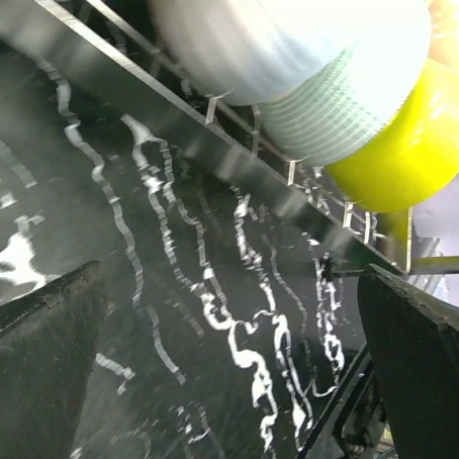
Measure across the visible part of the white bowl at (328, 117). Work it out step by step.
True size ≈ 8.7 cm
Opposite edges: (284, 151), (428, 17)
Apparent size = sqrt((428 - 284)^2 + (151 - 17)^2) = 197 px
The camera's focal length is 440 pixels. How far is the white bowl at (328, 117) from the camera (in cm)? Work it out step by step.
Depth = focal length * true size / apparent size = 440 * 8.7 / 197 = 19.4 cm
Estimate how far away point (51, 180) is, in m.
0.206
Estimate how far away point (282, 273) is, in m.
0.348
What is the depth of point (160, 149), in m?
0.260
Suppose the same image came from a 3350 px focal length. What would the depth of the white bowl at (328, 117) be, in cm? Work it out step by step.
Depth = focal length * true size / apparent size = 3350 * 8.7 / 197 = 147.9 cm
